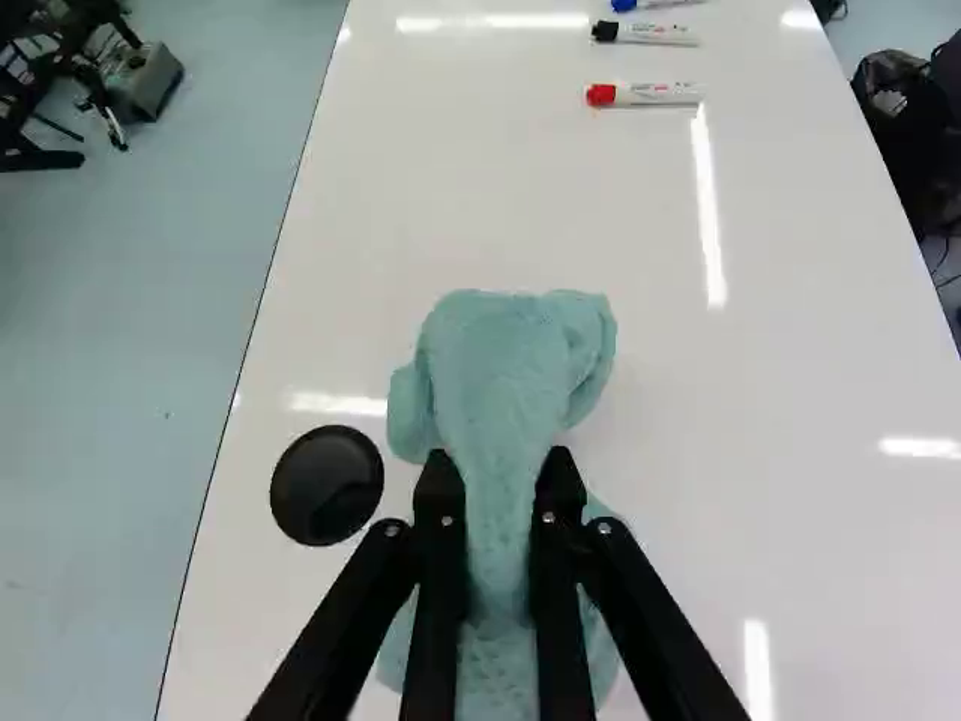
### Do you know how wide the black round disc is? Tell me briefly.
0.087 metres or so.

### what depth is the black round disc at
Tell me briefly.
Approximately 0.277 metres.

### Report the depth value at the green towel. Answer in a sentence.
It's 0.147 metres away.

